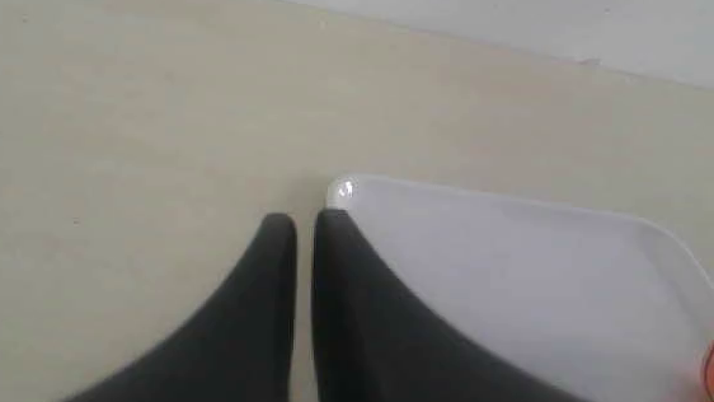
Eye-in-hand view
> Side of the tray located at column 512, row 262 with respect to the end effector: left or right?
I'm going with right.
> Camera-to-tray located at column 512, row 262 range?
Around 40.8 centimetres.
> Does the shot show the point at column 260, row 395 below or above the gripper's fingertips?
In the shot, the point at column 260, row 395 is below the gripper's fingertips.
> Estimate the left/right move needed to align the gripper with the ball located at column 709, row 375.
Should be 22.2 centimetres to the right.
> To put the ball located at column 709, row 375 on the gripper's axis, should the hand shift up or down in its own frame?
Move the gripper down.
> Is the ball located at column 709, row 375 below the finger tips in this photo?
Yes.
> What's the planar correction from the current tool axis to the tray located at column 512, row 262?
Go 13.3 centimetres to the right and 15.9 centimetres down.
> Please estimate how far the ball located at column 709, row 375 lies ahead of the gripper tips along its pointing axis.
Still 17.6 centimetres.
